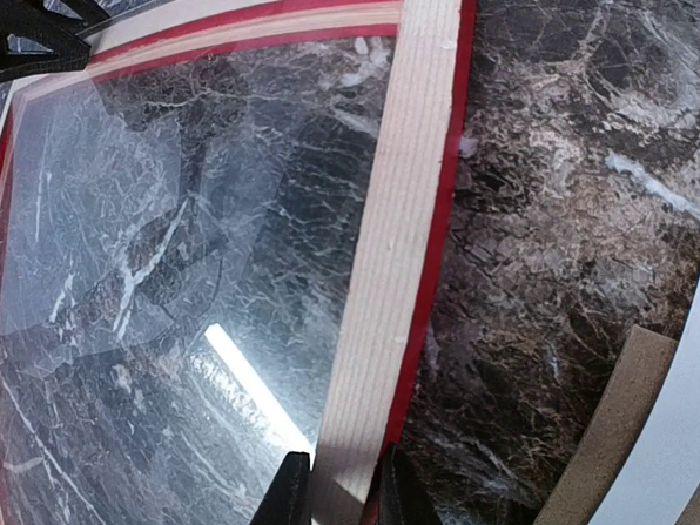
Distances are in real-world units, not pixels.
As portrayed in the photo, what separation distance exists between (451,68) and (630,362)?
8.1 centimetres

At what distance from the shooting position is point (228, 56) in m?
0.142

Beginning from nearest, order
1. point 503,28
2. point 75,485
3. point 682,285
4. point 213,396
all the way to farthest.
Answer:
point 682,285 < point 503,28 < point 213,396 < point 75,485

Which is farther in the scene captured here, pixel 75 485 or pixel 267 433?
pixel 75 485

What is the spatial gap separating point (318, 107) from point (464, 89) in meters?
0.048

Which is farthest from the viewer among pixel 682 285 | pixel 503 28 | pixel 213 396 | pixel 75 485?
pixel 75 485

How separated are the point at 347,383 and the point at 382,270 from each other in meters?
0.027

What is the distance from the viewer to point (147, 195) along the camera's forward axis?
0.502ft

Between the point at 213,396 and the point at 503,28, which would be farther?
the point at 213,396

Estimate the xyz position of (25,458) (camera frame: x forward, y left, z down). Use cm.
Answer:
(20.1, 23.5, 14.2)

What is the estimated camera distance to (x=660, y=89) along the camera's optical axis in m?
0.081

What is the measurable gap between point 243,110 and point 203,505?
0.492 feet

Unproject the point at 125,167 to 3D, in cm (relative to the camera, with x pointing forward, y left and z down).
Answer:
(16.2, 10.4, -4.4)

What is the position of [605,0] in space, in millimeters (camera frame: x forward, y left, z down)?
(88, -78, -80)

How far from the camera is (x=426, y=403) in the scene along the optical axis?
102 mm

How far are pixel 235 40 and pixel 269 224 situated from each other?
0.268ft

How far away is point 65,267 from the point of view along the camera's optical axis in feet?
0.587

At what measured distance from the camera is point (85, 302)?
0.550ft

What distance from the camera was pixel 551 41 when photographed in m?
0.095

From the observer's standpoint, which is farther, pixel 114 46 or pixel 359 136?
pixel 114 46

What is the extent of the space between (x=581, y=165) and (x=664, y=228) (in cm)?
2.8

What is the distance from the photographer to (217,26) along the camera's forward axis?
145 mm

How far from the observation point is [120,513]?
0.151m
